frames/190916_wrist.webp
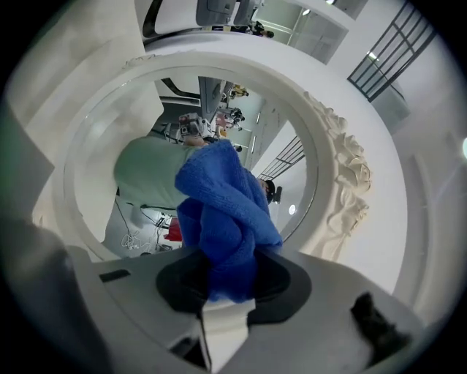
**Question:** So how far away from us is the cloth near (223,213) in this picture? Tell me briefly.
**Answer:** Around 7.9 centimeters.

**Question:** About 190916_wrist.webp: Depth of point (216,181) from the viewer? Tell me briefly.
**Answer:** 8.0 centimeters.

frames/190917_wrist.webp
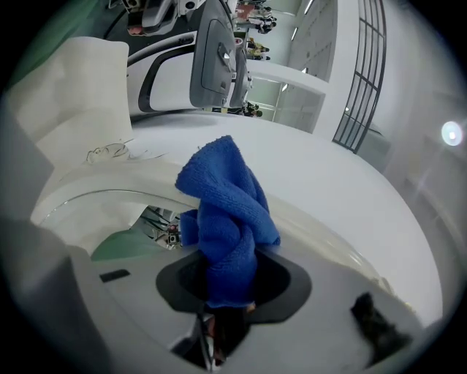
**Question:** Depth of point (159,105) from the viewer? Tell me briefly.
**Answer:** Depth: 47.9 centimeters.

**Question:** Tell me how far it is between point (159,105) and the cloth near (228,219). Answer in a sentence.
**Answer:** It comes to 75.9 centimeters.

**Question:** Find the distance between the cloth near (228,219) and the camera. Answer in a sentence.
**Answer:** Its depth is about 8.2 centimeters.

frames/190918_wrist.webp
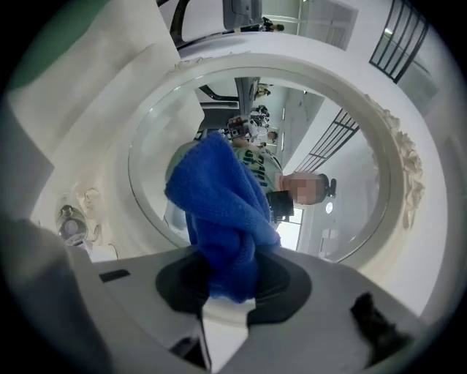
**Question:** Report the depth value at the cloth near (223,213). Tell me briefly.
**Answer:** Depth: 7.1 centimeters.

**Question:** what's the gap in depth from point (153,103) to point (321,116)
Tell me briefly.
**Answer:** Looks like 159.5 centimeters.

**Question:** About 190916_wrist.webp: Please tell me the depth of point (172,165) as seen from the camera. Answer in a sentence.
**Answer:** It's 52.5 centimeters away.

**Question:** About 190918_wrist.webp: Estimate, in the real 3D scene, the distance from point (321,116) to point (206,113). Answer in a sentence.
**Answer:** It's about 256.0 centimeters.

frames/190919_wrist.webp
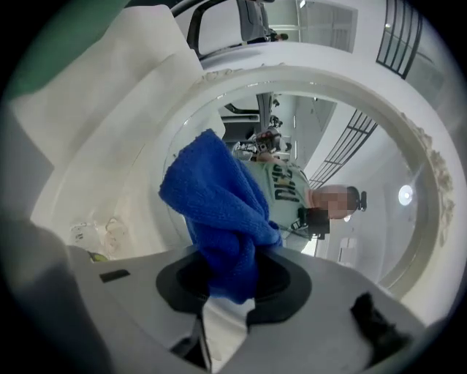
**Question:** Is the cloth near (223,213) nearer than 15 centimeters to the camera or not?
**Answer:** yes

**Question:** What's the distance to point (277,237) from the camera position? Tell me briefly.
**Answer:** About 9.2 centimeters.

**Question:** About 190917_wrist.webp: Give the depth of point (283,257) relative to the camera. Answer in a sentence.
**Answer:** It's about 6.6 centimeters away.

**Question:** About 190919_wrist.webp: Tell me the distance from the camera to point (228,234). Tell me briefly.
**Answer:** 7.5 centimeters or so.

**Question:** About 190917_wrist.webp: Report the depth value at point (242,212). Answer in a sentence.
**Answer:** Its depth is about 8.3 centimeters.

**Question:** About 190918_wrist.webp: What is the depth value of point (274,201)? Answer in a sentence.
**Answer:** It's 47.2 centimeters away.

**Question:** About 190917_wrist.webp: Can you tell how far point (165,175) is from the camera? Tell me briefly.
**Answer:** Roughly 14.0 centimeters from the viewpoint.

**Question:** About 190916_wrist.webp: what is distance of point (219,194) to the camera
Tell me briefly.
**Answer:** Roughly 7.7 centimeters from the viewpoint.

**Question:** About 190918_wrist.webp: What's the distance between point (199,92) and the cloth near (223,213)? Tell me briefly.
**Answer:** Close to 101.9 centimeters.

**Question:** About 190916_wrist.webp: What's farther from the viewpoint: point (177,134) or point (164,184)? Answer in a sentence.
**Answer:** Point (177,134) lies farther out.

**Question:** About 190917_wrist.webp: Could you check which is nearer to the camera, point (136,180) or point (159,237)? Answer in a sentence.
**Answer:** It's point (136,180).

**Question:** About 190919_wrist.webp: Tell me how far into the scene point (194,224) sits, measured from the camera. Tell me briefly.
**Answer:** About 7.4 centimeters.

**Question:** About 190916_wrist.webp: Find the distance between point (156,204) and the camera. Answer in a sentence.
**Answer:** The camera is 54.4 centimeters from point (156,204).

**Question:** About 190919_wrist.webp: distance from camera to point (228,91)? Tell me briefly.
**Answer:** About 24.1 centimeters from the camera.

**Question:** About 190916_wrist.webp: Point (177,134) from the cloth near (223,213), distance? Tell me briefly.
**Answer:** About 145.6 centimeters.

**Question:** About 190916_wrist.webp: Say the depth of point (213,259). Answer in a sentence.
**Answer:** I'd estimate 7.2 centimeters.

